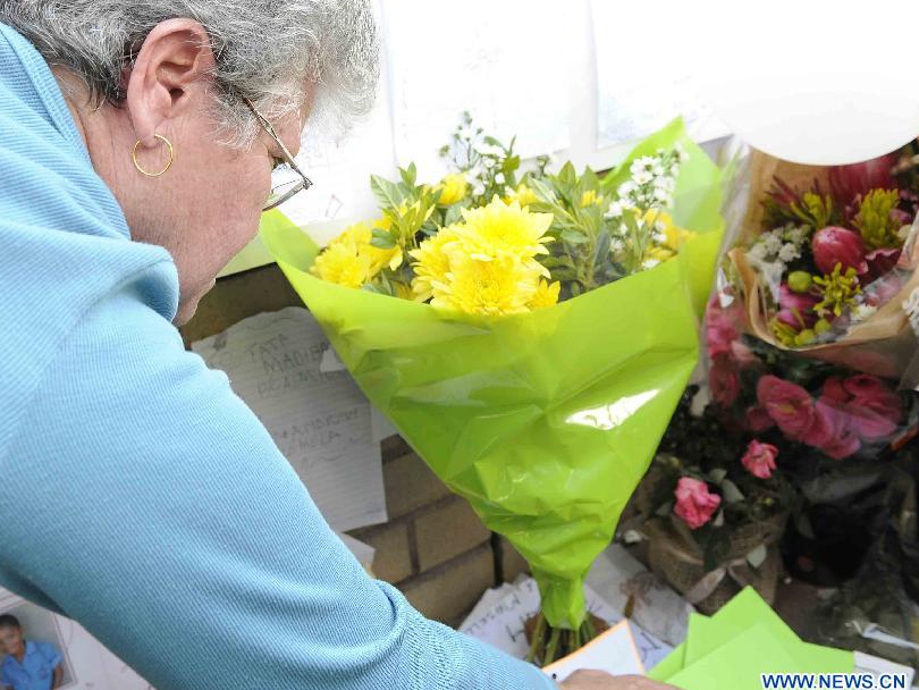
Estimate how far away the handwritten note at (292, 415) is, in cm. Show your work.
Opposite edges: (232, 325), (385, 522)
True size ≈ 32.2 cm
Size in pixels = √((385 − 232)² + (522 − 325)²) = 249 px
Focal length ≈ 850 px
Distance from the camera = focal length × true size ÷ size in pixels = 850 × 32.2 ÷ 249 = 109.9 cm
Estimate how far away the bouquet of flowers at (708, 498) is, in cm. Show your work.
Opposite edges: (765, 439), (685, 600)
True size ≈ 24.2 cm
Size in pixels = √((765 − 685)² + (600 − 439)²) = 180 px
Distance from the camera = focal length × true size ÷ size in pixels = 850 × 24.2 ÷ 180 = 114.3 cm
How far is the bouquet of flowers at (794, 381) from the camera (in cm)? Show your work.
Opposite edges: (704, 328), (913, 431)
True size ≈ 28.4 cm
Size in pixels = √((913 − 704)² + (431 − 328)²) = 233 px
Distance from the camera = focal length × true size ÷ size in pixels = 850 × 28.4 ÷ 233 = 103.6 cm
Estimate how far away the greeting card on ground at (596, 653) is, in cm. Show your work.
Opposite edges: (547, 675), (630, 625)
True size ≈ 11.0 cm
Size in pixels = √((630 − 547)² + (675 − 625)²) = 97 px
Distance from the camera = focal length × true size ÷ size in pixels = 850 × 11.0 ÷ 97 = 96.4 cm
